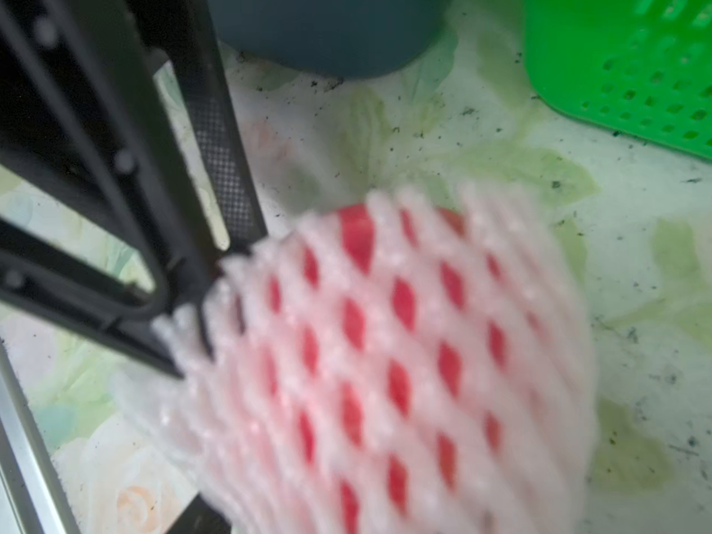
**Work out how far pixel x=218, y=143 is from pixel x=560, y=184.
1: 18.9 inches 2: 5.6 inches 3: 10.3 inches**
2

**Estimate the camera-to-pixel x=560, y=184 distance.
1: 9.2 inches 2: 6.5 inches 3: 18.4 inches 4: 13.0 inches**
2

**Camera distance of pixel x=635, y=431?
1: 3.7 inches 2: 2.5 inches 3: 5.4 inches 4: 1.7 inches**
3

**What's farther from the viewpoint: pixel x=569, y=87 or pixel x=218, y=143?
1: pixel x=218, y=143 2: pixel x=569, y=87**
2

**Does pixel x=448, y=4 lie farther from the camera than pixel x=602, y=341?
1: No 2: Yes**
2

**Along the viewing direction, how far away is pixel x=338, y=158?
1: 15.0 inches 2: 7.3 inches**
2

